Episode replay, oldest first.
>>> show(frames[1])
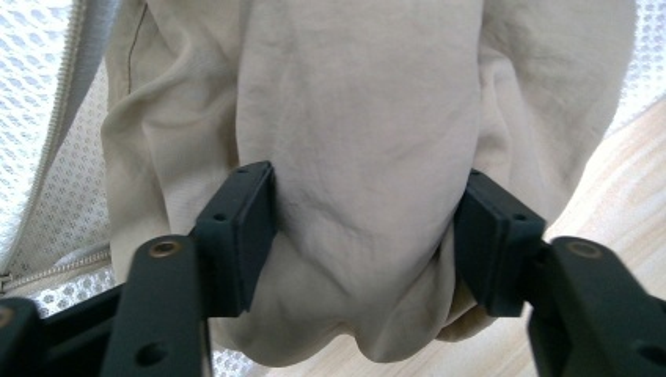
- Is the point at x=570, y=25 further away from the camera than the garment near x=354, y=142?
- Yes
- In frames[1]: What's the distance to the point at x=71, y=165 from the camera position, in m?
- 0.135 metres
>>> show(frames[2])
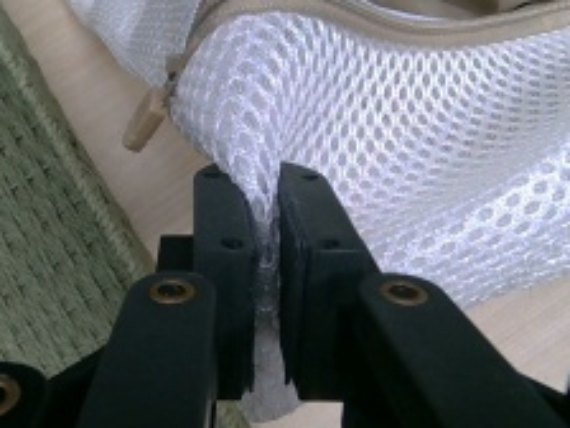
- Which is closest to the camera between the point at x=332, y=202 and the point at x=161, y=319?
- The point at x=161, y=319
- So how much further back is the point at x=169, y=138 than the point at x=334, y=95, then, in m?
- 0.140 metres
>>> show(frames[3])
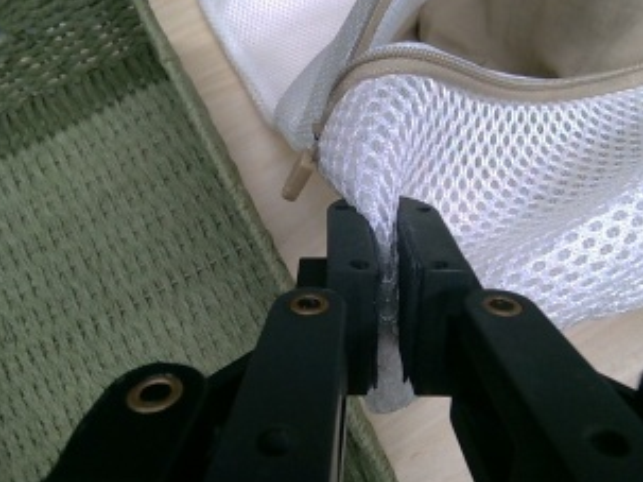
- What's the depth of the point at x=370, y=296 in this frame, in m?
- 0.087 metres
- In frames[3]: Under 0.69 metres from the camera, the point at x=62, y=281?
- Yes
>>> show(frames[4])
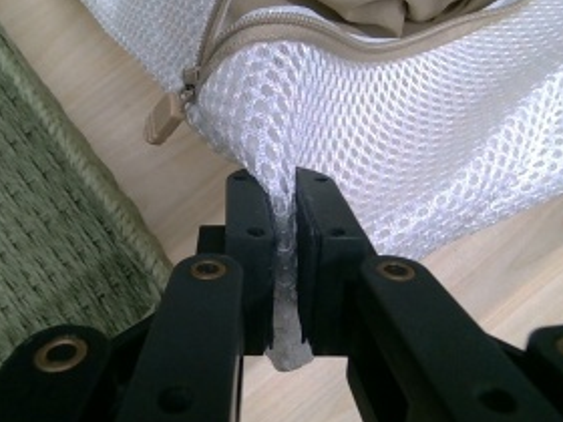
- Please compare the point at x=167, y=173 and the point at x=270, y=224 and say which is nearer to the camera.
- The point at x=270, y=224
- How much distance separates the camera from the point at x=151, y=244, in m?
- 0.252 metres
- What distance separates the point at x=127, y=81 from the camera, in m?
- 0.270 metres
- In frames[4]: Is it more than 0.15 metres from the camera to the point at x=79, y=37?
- Yes
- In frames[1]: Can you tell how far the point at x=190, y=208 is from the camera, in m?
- 0.104 metres
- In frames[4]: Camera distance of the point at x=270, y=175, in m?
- 0.115 metres
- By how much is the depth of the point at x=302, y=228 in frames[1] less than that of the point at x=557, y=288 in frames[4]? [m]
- 0.217 metres
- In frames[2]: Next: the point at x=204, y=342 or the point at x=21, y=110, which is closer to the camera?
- The point at x=204, y=342
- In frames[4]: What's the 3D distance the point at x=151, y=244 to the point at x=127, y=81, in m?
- 0.107 metres
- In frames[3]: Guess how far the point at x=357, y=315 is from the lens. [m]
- 0.087 metres
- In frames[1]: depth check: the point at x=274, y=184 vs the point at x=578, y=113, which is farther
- The point at x=578, y=113
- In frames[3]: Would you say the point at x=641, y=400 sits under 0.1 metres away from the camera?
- Yes
